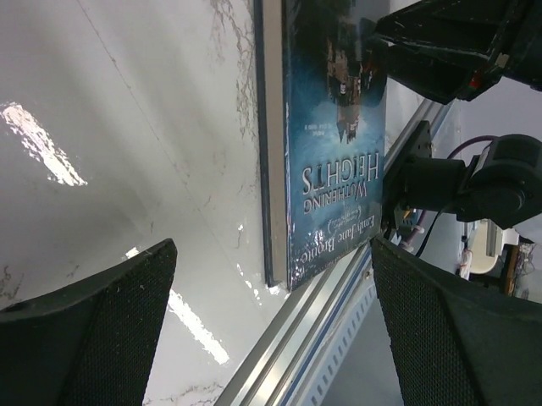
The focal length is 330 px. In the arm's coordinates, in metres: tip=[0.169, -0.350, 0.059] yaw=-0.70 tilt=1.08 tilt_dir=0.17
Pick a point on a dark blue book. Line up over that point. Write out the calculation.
Dark blue book: pixel (320, 67)
Going straight down, the gripper lands at: (200, 230)
Gap right in the picture ≈ 0.080 m
Gap up in the picture ≈ 0.096 m
Picture right, in the arm's axes = (cos(yaw), sin(yaw)) = (cos(-0.70), sin(-0.70)) = (0.765, -0.644)
Picture up, in the arm's axes = (-sin(yaw), cos(yaw)) = (0.644, 0.765)
Move = gap right · picture right + gap up · picture up = 0.080 · (0.765, -0.644) + 0.096 · (0.644, 0.765) = (0.123, 0.022) m
Goal = tip + move = (0.169, -0.350) + (0.123, 0.022) = (0.292, -0.328) m
Length of the move = √(0.123² + 0.022²) = 0.125 m
Lined up already (within 0.02 m)? 0.125 ≥ 0.02, so no
